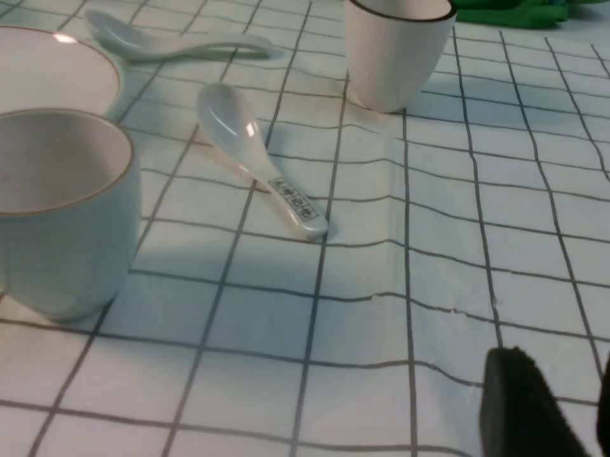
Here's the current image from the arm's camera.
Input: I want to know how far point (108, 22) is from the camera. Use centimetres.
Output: It's 48.0cm away.
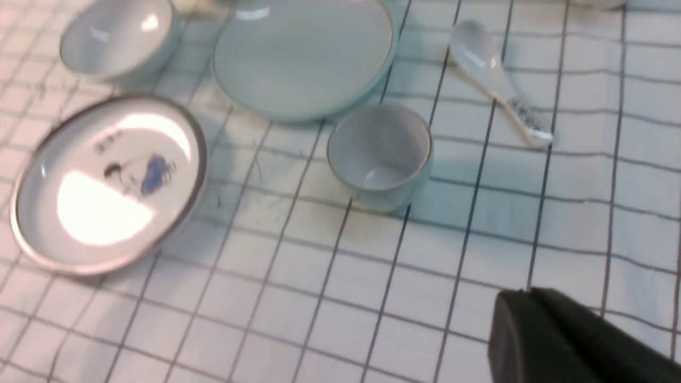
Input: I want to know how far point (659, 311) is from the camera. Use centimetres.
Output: It's 32.4cm away.
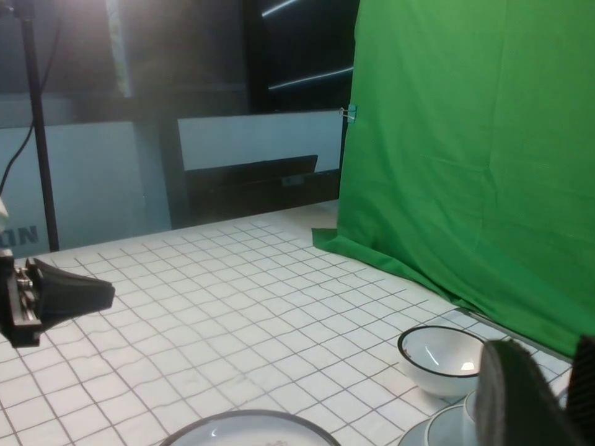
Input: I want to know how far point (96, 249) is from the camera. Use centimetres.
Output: It's 109.2cm away.
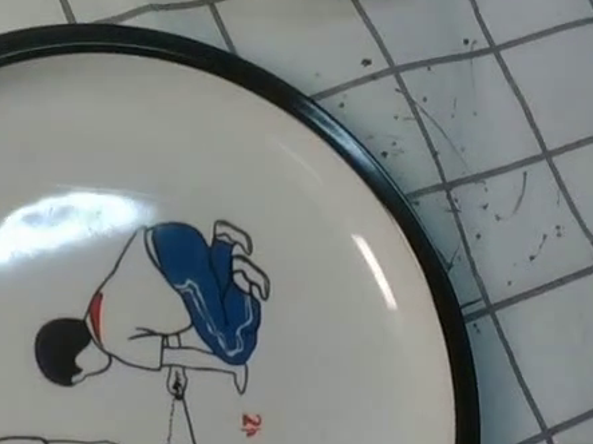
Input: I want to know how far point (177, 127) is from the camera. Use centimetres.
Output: It's 33.4cm away.
